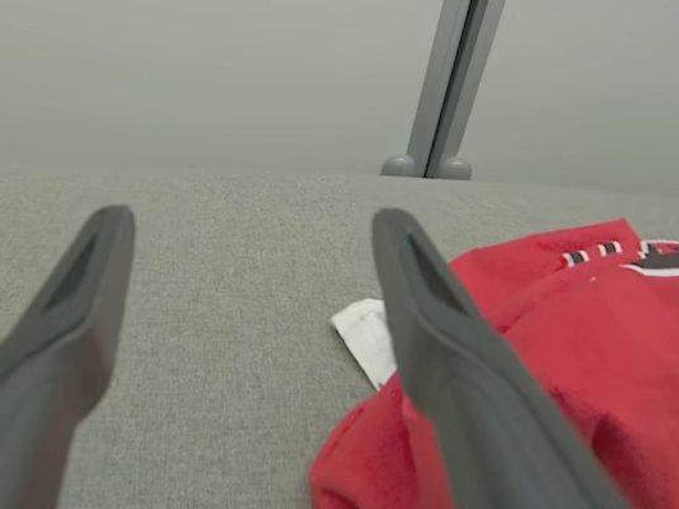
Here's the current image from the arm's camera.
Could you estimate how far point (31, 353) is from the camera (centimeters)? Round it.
Roughly 7 centimeters.
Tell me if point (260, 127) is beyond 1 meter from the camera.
no
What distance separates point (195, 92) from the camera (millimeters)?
It's 672 millimeters away.
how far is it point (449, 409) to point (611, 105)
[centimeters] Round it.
Somewhere around 77 centimeters.
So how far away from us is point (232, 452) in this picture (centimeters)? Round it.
Roughly 23 centimeters from the viewpoint.
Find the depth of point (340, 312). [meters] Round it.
0.29 meters, roughly.
